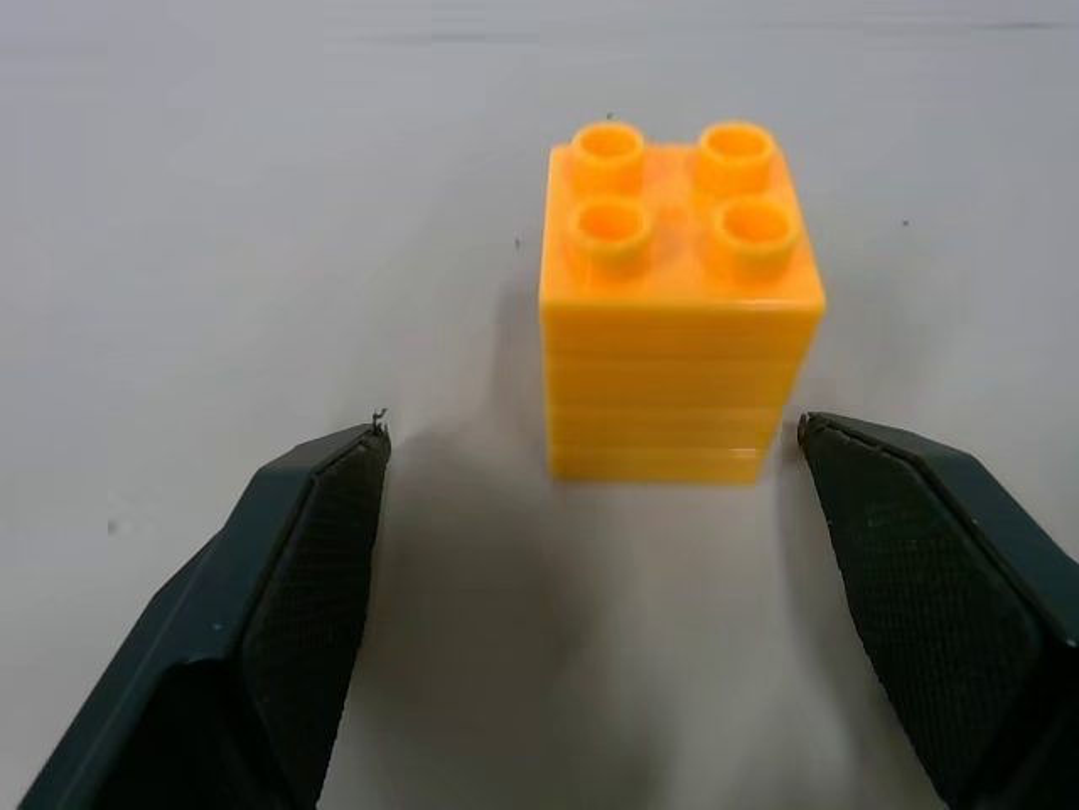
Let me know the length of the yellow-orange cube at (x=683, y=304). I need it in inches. 1.8 inches
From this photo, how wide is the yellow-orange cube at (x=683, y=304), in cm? 3.1 centimeters
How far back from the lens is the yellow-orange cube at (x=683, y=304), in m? 0.074 meters
